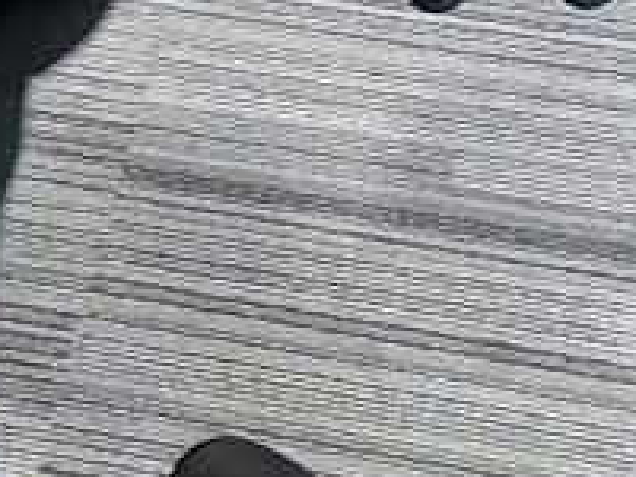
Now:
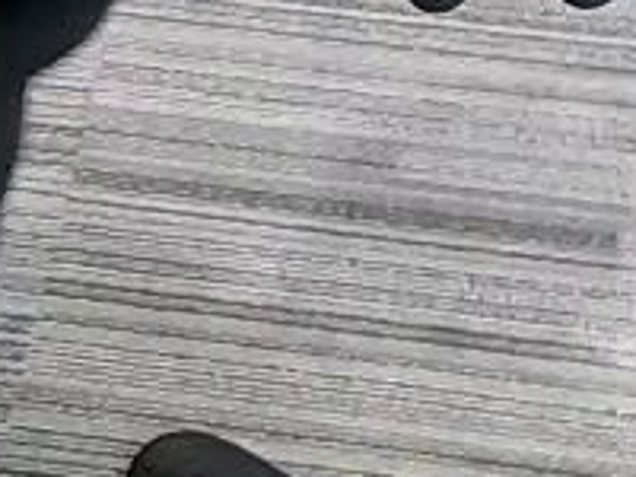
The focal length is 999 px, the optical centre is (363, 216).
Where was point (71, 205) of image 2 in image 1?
[120, 202]
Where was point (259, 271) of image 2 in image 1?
[307, 277]
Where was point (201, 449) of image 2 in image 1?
[244, 456]
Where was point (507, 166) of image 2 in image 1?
[565, 179]
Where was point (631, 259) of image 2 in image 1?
out of view
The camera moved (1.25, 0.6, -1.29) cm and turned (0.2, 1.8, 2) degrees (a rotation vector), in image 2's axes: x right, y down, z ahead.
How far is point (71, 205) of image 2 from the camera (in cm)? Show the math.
Same point in image 1: (120, 202)
Lens distortion: small
With the camera's turn undone = (120, 202) rotated by (-0.2, -1.8, -2) degrees = (86, 214)
Disparity in x = 86 - 71 = 15 px
Pixels from centre = 86 - 363 = -277 px
Depth = (focal length * move right - pixels from centre * move ahead) / disparity = (999 * 1.25 - (-277) * (-1.29)) / 15 = (1248.75 - 357.33) / 15 = 891.42 / 15 = 59.4 cm
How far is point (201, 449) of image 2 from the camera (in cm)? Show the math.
Same point in image 1: (244, 456)
Lens distortion: small
With the camera's turn undone = (244, 456) rotated by (-0.2, -1.8, -2) degrees = (221, 465)
Disparity in x = 221 - 201 = 20 px
Pixels from centre = 221 - 363 = -142 px
Depth = (focal length * move right - pixels from centre * move ahead) / disparity = (999 * 1.25 - (-142) * (-1.29)) / 20 = (1248.75 - 183.18) / 20 = 1065.57 / 20 = 53.3 cm
